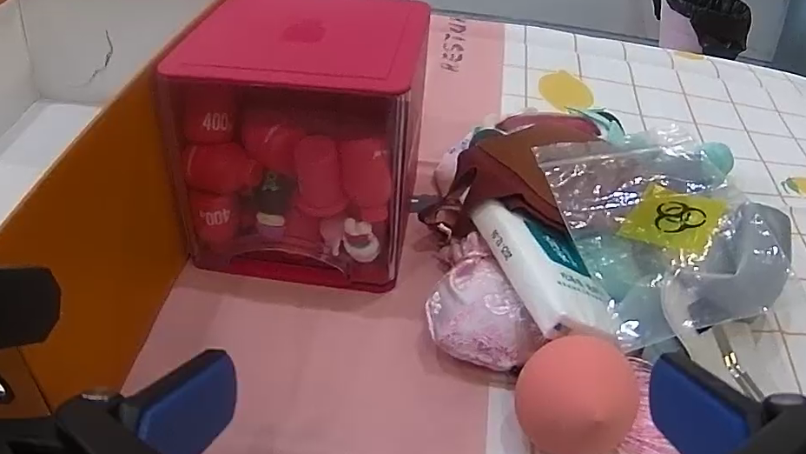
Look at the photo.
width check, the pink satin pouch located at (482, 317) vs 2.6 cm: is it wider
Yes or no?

yes

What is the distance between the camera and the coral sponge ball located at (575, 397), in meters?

approximately 0.253 m

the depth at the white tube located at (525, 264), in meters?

approximately 0.297 m

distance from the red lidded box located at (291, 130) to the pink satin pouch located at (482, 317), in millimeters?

approximately 122 mm

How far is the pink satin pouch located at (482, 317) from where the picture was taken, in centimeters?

approximately 29.7 cm

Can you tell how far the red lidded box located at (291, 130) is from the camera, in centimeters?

approximately 29.2 cm

